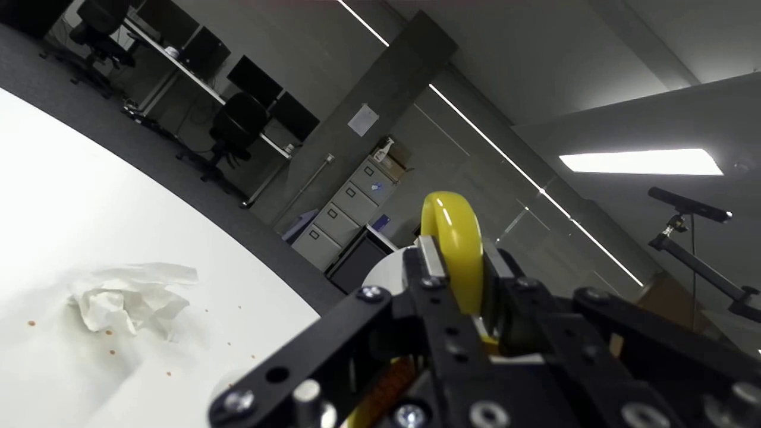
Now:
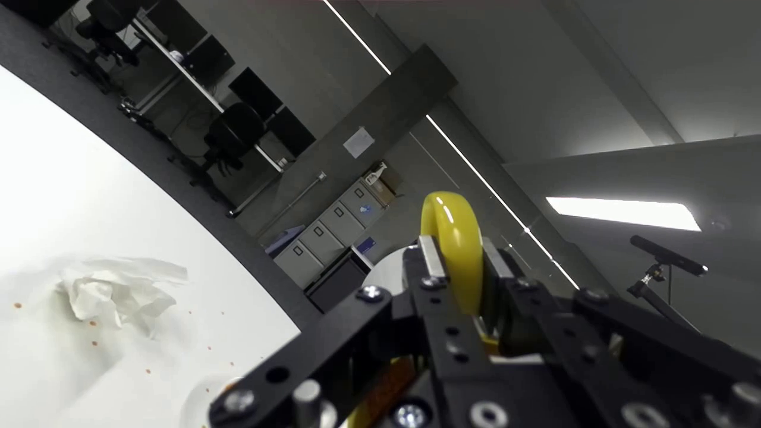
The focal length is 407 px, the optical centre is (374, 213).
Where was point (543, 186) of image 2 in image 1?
[555, 145]
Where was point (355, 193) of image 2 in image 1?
[365, 172]
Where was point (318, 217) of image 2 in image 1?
[331, 199]
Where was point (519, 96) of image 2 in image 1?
[523, 54]
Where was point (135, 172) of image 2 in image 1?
[139, 176]
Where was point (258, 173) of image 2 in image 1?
[267, 160]
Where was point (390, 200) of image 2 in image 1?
[400, 175]
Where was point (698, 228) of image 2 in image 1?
[720, 172]
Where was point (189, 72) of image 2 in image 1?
[187, 67]
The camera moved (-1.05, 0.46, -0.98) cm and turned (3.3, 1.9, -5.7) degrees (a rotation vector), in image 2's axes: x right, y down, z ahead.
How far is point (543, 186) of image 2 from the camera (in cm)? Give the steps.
Match in image 1: (555, 145)
Lens distortion: small
With the camera's turn undone = (555, 145) rotated by (-3.3, -1.9, 5.7) degrees = (543, 187)
Disparity in y = 187 - 186 = 1 px, too small to triangulate
Depth: about 390.6 cm
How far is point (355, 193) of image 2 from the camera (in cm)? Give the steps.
Match in image 1: (365, 172)
Lens distortion: small
With the camera's turn undone = (365, 172) rotated by (-3.3, -1.9, 5.7) degrees = (355, 194)
Disparity in y = 194 - 193 = 1 px, too small to triangulate
Depth: about 442.9 cm
